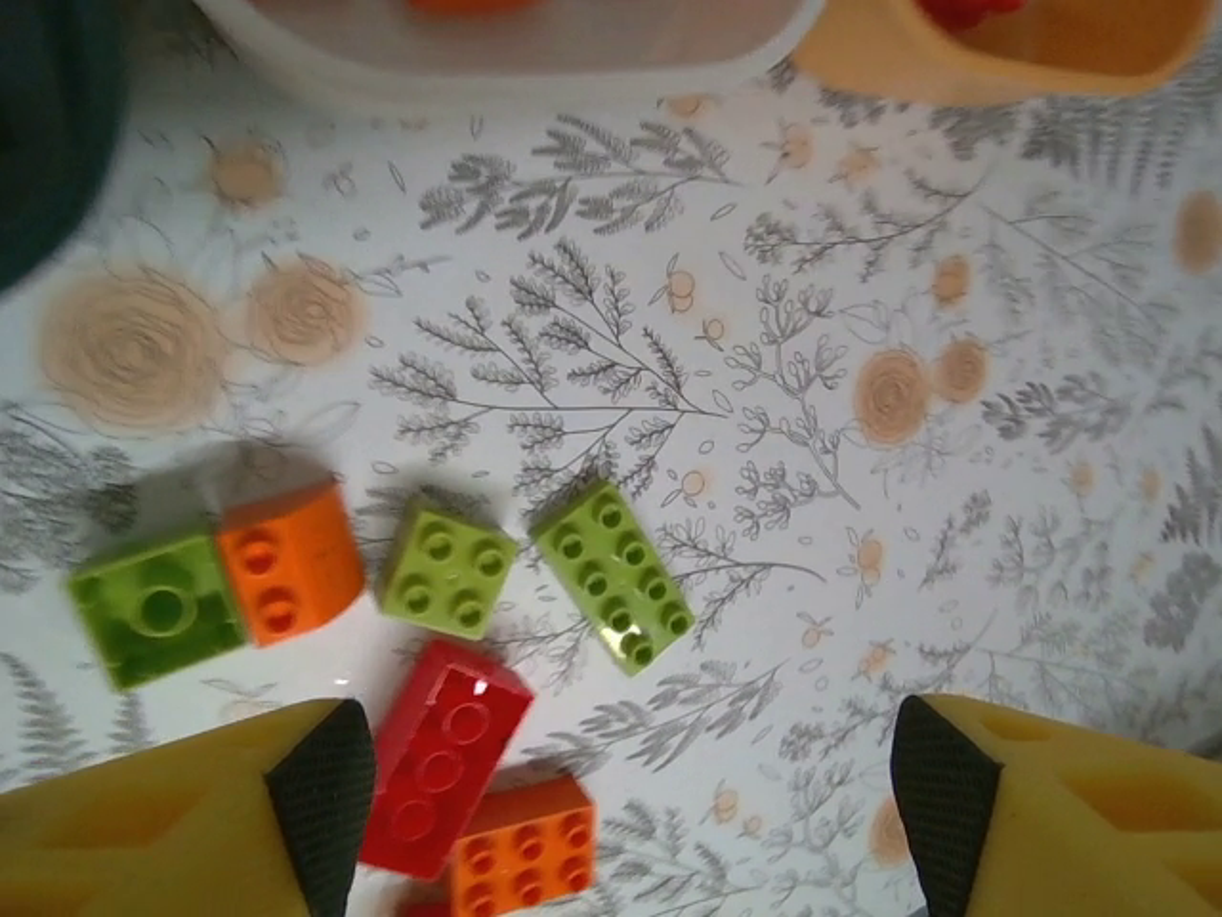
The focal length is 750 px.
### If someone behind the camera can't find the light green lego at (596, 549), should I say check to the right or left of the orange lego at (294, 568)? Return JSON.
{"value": "right"}

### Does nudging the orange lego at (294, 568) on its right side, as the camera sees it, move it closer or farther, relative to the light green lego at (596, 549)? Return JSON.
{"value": "farther"}

